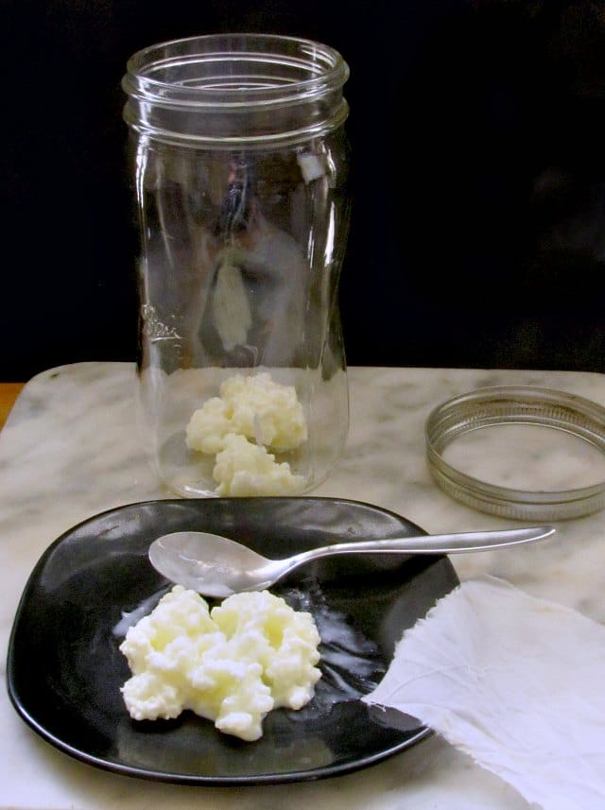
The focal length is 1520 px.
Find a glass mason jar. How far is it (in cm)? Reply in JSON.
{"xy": [240, 261], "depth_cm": 58.0}
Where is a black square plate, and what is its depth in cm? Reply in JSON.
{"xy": [129, 588], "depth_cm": 51.5}
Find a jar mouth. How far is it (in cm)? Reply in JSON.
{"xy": [233, 71], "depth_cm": 58.3}
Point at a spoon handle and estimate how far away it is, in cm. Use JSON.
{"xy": [434, 542], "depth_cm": 51.5}
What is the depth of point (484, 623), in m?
0.502
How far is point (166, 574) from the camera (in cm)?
51.5
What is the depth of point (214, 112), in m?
0.523
